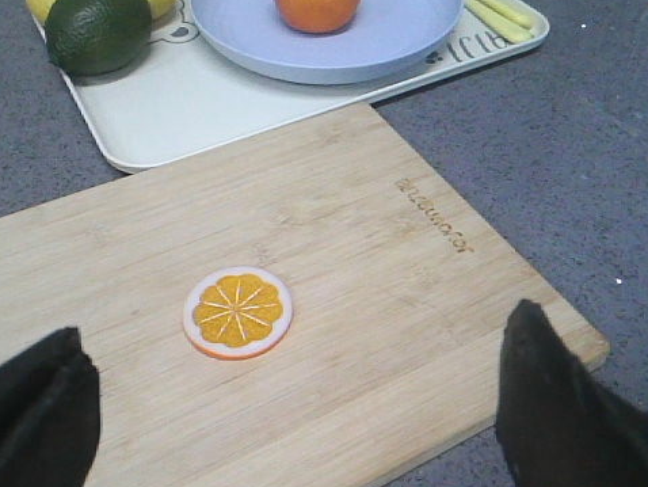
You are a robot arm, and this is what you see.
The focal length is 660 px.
* **camera-to-point <278, 347> distance (centimeters):** 33.5
* **point <239, 95> to point <79, 235> depth separation (centimeters):** 12.1
* **depth to point <52, 11> (centimeters):** 49.1
